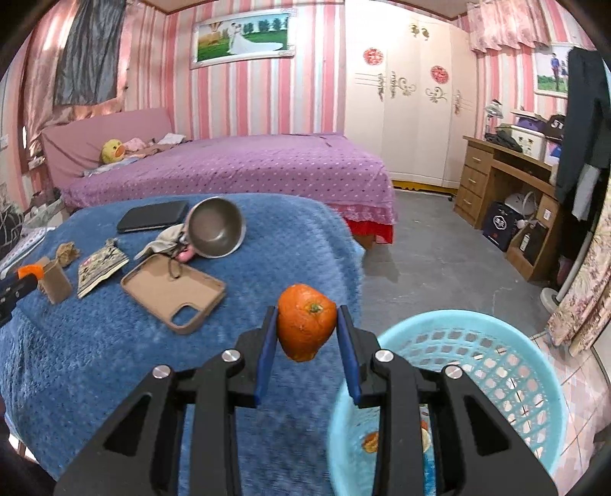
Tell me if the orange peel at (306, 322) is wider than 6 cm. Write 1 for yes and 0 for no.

0

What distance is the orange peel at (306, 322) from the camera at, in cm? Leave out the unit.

10.7

